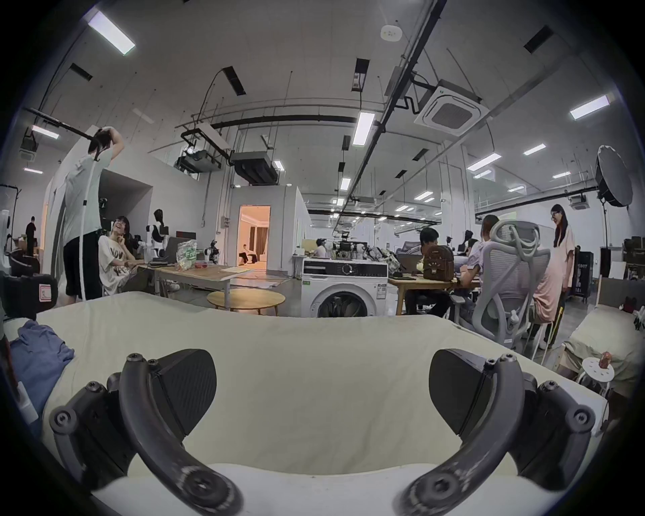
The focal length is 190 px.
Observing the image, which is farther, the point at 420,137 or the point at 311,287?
the point at 420,137

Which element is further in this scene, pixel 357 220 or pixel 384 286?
pixel 357 220

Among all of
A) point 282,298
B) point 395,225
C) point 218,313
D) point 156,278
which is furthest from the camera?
point 395,225

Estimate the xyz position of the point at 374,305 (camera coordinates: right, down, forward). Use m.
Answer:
(0.358, 0.327, 1.266)

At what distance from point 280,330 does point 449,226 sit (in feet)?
21.71

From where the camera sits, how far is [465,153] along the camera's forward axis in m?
5.03

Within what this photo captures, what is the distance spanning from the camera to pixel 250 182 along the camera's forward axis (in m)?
5.76

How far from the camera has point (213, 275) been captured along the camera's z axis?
1025 mm

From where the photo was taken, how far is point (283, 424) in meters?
0.27

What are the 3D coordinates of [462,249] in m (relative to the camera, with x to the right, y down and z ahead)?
(3.006, -0.184, 3.401)

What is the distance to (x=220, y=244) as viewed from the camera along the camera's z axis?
5618mm

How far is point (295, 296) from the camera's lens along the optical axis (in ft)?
13.01

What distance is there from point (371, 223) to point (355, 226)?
0.70 meters

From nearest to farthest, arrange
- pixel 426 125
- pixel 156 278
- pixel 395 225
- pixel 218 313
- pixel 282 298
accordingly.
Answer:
pixel 218 313
pixel 156 278
pixel 282 298
pixel 426 125
pixel 395 225

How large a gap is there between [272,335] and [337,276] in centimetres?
65.3

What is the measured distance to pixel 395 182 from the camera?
7961 mm

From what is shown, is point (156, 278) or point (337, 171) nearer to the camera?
point (156, 278)

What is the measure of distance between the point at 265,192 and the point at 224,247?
2.31m

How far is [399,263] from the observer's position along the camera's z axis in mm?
1511

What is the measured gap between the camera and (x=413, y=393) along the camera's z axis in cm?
35.1

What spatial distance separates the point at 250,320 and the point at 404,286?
1.00m

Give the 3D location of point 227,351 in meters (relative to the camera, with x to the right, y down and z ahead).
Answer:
(-0.302, 0.297, 0.514)

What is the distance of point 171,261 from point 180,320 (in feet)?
2.69
